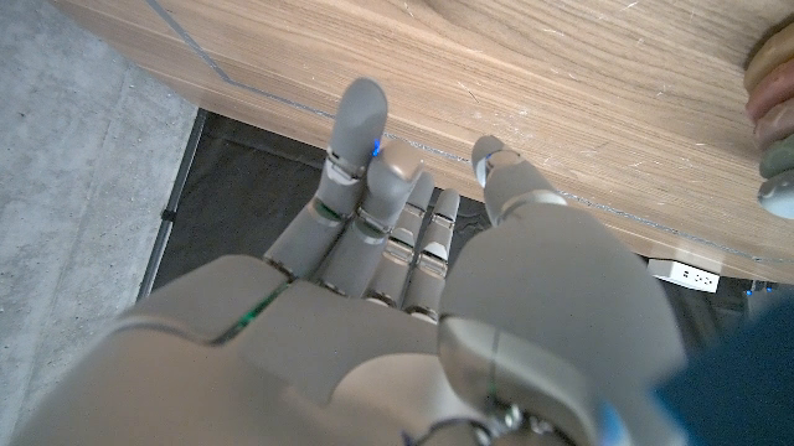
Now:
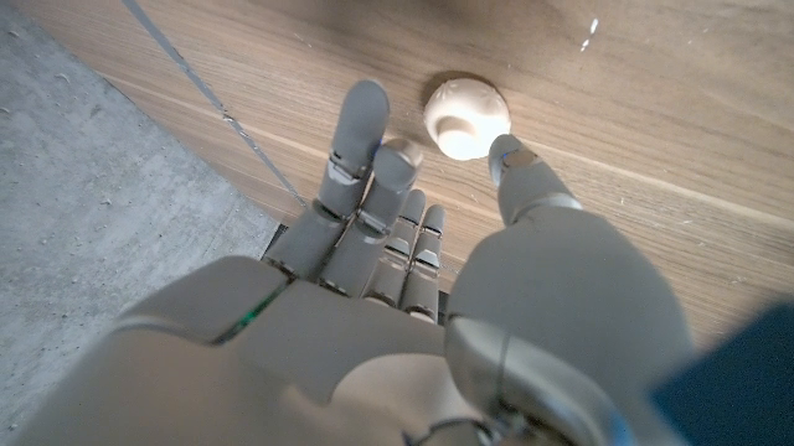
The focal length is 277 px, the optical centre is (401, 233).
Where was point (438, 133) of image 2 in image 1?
out of view
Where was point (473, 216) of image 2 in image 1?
[411, 45]
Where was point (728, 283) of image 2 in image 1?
[654, 97]
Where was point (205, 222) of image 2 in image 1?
[88, 99]
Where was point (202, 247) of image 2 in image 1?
[97, 134]
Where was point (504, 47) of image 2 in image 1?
out of view
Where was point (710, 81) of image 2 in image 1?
out of view
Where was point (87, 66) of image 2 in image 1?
out of view
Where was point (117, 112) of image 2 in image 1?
out of view
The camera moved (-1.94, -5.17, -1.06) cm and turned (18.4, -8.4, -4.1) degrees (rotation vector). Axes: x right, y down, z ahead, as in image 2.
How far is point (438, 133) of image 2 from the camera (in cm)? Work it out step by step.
In image 1: out of view, so can't triangulate
Estimated depth ≈ 16.7 cm
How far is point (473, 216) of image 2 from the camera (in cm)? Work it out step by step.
In image 1: (411, 45)
Lens distortion: small, but non-square pixels can throw off triangulation
Estimated depth ≈ 29.4 cm
